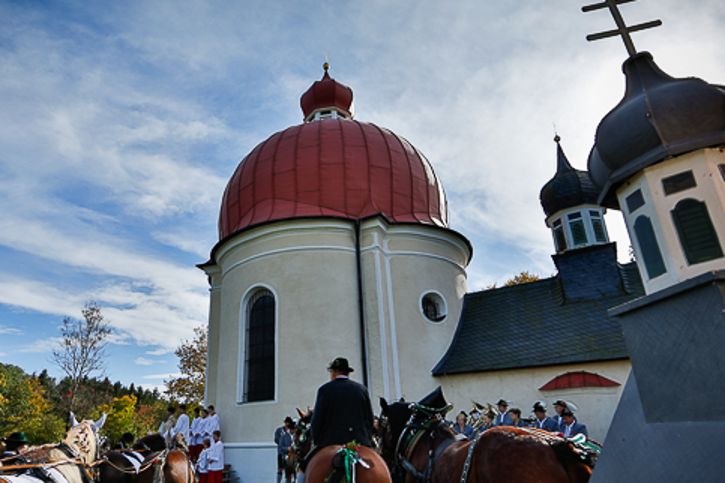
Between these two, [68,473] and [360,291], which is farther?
[360,291]

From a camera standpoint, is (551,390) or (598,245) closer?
(551,390)

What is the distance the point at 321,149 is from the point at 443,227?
5.03 metres

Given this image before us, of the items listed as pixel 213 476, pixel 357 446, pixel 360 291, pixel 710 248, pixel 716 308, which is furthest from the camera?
pixel 360 291

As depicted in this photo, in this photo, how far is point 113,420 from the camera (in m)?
25.0

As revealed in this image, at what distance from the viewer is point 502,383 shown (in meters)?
12.7

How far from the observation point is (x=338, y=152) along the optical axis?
15.9 m

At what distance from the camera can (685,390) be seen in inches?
92.9

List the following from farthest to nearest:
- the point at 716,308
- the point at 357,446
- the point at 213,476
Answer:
the point at 213,476
the point at 357,446
the point at 716,308

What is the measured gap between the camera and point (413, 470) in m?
4.67

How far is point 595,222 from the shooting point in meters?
16.6

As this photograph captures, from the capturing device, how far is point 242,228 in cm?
1423

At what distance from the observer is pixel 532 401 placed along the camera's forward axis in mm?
12202

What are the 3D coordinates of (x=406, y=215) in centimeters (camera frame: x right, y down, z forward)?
(138, -83, 1544)

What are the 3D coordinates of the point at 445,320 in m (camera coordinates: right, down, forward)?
(2.61, 2.63, 14.64)

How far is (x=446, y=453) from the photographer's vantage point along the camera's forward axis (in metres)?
4.48

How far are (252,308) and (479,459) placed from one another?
11119 mm

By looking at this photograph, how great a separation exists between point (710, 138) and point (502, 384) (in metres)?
11.1

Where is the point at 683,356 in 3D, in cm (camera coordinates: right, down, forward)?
(165, 61, 244)

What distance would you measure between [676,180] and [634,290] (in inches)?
515

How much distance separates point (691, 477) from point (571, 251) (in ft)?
48.0

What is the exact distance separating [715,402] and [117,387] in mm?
75970

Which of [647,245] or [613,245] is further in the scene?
[613,245]
